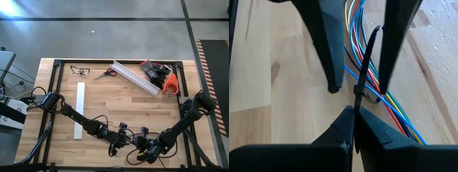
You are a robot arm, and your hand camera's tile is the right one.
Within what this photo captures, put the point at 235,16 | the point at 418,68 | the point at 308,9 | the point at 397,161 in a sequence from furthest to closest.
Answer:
the point at 235,16
the point at 418,68
the point at 308,9
the point at 397,161

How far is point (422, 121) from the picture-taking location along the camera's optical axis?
0.522 feet

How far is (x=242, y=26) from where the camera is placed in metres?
0.22

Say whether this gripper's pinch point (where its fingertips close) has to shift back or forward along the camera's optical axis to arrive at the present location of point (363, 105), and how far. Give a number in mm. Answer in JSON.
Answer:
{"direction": "forward", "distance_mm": 58}

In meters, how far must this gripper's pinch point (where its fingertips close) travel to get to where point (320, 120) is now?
0.06

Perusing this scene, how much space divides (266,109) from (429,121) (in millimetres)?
172

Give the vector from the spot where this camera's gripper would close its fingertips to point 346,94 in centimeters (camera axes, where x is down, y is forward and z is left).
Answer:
(-0.9, 6.4, 0.6)

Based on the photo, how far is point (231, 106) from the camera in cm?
16.9

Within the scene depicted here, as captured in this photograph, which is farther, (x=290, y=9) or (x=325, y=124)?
(x=290, y=9)

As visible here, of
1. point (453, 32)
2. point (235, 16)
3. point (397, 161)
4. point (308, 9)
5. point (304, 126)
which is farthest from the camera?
point (235, 16)

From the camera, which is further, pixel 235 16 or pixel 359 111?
pixel 235 16

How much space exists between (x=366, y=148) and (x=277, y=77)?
14.5 cm

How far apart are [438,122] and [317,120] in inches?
4.92

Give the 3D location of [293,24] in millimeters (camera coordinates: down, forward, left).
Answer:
(-89, 220, 71)

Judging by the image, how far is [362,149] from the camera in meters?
0.09

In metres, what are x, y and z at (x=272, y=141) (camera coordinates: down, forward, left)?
(0.055, 0.153, 0.071)

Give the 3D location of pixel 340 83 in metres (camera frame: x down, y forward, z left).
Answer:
(-0.001, 0.107, 0.002)

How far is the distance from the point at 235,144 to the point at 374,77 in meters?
0.16

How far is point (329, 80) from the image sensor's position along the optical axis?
10.2cm

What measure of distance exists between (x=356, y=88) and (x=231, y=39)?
0.21 metres

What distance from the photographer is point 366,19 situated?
0.723 ft

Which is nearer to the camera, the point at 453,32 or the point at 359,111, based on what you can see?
the point at 359,111

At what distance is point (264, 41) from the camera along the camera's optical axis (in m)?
0.21

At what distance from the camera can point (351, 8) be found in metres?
0.23

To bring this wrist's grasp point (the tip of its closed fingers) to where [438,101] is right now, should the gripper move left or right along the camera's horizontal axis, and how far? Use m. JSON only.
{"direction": "right", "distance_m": 0.094}

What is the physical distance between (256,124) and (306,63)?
8.7cm

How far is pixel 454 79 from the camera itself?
178 mm
